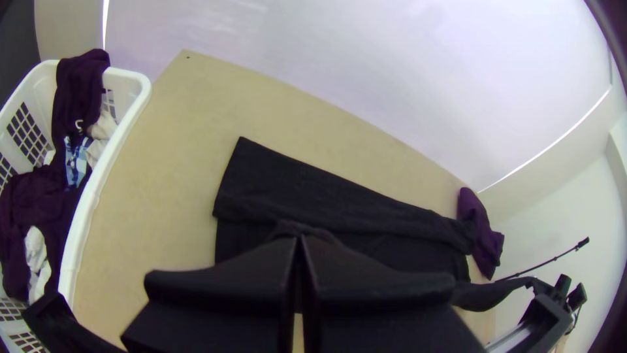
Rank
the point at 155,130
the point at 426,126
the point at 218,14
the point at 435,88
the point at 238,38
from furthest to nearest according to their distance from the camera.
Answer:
the point at 426,126, the point at 435,88, the point at 238,38, the point at 218,14, the point at 155,130

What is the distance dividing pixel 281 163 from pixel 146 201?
21.0cm

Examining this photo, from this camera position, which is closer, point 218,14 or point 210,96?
point 210,96

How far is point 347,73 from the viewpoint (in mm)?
555

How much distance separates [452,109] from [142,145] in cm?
84.0

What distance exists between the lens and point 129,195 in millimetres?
230

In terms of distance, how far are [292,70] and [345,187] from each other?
365mm

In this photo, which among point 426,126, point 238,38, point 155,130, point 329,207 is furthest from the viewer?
point 426,126

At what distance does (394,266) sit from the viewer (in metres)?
0.37

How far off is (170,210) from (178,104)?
18.2 centimetres

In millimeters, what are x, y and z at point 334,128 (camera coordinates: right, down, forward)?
(79, -112, 471)

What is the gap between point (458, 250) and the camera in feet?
1.61

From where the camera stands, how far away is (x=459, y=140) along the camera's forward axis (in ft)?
2.34

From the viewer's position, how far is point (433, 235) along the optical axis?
0.44 meters

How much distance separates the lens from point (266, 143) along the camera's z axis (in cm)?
36.8

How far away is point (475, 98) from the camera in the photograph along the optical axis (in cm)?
54.1

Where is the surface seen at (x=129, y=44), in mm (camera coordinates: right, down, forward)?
(-514, -417, 446)

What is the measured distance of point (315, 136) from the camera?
430 millimetres

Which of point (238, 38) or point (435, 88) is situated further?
point (435, 88)

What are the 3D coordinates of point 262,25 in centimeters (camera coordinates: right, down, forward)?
(-8.5, -37.9, 45.0)

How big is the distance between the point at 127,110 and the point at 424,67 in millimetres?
728

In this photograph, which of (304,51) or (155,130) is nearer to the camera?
(155,130)

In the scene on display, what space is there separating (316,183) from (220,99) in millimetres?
224
